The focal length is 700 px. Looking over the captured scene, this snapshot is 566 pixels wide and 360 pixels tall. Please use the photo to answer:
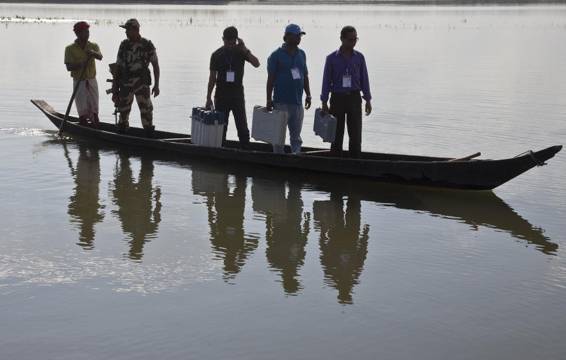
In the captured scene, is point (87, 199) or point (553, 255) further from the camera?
point (87, 199)

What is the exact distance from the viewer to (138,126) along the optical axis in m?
12.7

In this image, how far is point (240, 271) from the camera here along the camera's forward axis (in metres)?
5.82

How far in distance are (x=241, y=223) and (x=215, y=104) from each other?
264cm

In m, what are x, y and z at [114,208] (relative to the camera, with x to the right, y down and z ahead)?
(-1.86, 0.31, 7.68)

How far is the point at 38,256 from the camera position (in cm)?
601

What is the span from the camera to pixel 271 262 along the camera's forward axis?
19.9ft

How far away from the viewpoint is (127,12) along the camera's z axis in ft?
229

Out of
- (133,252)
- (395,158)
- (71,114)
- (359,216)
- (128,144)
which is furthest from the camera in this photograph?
(71,114)

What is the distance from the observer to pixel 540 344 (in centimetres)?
461

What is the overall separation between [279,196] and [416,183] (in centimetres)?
166

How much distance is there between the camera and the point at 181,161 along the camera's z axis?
403 inches

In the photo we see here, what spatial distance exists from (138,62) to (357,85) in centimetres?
334

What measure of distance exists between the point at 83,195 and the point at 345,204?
3.09m

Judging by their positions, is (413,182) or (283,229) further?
(413,182)

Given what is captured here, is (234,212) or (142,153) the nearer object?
(234,212)

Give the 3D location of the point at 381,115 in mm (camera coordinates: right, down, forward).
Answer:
(1974, -1297, 14074)

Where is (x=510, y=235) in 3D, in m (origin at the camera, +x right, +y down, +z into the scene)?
(2.26, 0.55, 6.98)

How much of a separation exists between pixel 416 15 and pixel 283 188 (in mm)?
61140

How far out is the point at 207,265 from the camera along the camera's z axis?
591 centimetres

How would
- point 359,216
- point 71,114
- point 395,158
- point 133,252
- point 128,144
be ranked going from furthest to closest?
1. point 71,114
2. point 128,144
3. point 395,158
4. point 359,216
5. point 133,252

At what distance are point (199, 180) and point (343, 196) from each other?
6.42 feet

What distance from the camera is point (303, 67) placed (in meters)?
8.52
